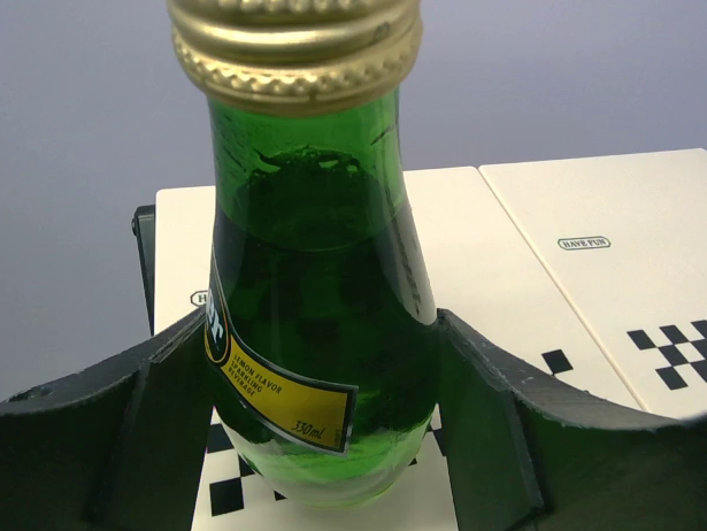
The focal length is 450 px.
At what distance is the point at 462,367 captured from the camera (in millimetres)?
116

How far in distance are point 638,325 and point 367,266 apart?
9.18 inches

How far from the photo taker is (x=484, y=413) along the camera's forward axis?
98mm

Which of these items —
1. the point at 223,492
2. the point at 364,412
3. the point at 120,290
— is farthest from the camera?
the point at 120,290

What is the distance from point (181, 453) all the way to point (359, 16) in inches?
4.10

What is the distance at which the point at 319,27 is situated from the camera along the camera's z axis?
0.07 metres

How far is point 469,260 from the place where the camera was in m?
0.28

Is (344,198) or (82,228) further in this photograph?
(82,228)

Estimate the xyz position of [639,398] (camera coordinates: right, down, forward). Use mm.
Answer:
(146, 68, 228)

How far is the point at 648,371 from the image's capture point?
0.785 ft

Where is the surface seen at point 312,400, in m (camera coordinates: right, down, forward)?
(-0.010, 0.032, 0.107)

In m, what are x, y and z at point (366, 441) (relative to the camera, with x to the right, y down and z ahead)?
(0.003, 0.046, 0.117)

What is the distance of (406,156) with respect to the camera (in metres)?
0.46

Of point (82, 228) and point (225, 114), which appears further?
point (82, 228)

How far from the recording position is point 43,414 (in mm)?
61

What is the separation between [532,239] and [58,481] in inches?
11.38

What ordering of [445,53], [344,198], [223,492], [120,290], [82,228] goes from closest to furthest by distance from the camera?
[344,198] < [223,492] < [445,53] < [82,228] < [120,290]

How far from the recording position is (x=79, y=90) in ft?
1.12

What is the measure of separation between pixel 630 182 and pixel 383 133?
348 millimetres

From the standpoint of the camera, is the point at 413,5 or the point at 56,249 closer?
the point at 413,5

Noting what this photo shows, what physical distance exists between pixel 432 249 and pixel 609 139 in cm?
35.2

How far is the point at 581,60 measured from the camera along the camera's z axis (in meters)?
0.42

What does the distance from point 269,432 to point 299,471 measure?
0.64 inches
